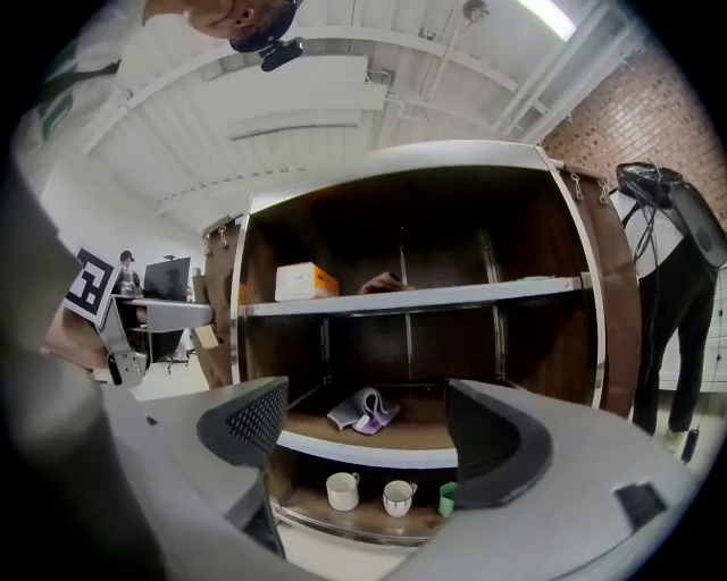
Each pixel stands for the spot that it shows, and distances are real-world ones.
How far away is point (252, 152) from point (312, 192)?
2503 mm

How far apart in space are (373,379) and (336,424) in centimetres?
31.9

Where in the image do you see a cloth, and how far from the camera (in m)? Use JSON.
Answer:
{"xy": [364, 407], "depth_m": 0.352}

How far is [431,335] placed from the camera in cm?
63.0

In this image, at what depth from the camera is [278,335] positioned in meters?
0.460

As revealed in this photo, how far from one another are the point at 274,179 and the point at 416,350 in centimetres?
282.5

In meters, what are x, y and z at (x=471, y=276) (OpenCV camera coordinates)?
(0.429, -0.062, 0.625)

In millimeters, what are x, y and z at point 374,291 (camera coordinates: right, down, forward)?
(15, -1, 292)

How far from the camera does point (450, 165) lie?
25.7cm

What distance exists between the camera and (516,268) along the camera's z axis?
0.435 m

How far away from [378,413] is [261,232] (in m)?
0.544

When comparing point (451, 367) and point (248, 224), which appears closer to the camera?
point (248, 224)

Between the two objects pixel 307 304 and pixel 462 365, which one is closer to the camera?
pixel 307 304

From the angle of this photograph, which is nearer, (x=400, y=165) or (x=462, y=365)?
(x=400, y=165)

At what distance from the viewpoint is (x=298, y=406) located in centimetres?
44.4

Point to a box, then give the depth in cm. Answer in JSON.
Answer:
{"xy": [303, 279], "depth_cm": 32.1}

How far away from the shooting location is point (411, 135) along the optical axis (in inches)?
65.98

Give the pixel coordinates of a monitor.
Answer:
(170, 275)

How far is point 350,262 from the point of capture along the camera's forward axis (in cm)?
74.9

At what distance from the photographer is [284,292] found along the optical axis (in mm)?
323
